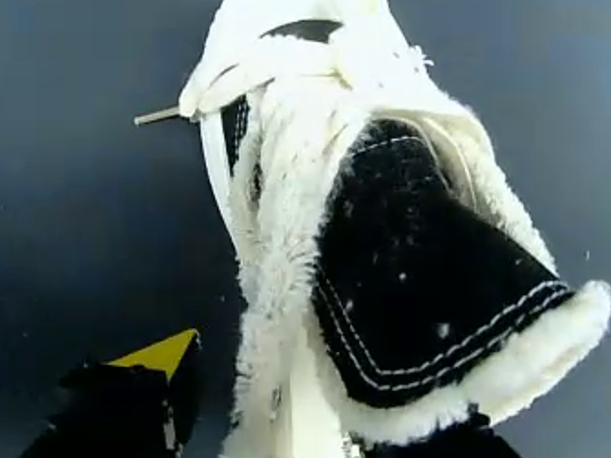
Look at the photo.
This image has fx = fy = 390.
Estimate the distance from the camera to pixel x=303, y=83. In centimetres, please. Reply in plain English.

From the viewpoint of this photo, pixel x=303, y=83 is 9.2 cm away.

What is the depth value of pixel x=33, y=97? In centimetres, please. Reply in plain English.

Pixel x=33, y=97 sits 14.1 cm from the camera.

From pixel x=303, y=83, how far is pixel x=533, y=429? In centimetres, please. Reply in plain English.

Going straight from pixel x=303, y=83 to pixel x=533, y=429 covers 27.1 cm.

Say the depth of pixel x=546, y=24. In centimetres, please. Reply in plain English.

Pixel x=546, y=24 has a depth from the camera of 23.1 cm.

Give me the difference in range between pixel x=533, y=429 and pixel x=59, y=55, the first being farther. In centimetres, please. Reply in plain English.

The depth of pixel x=533, y=429 exceeds that of pixel x=59, y=55 by 6.7 cm.

Distance of pixel x=28, y=214 from the lens? In centimetres, please. Reply in plain English.

The distance from the camera to pixel x=28, y=214 is 14.0 cm.

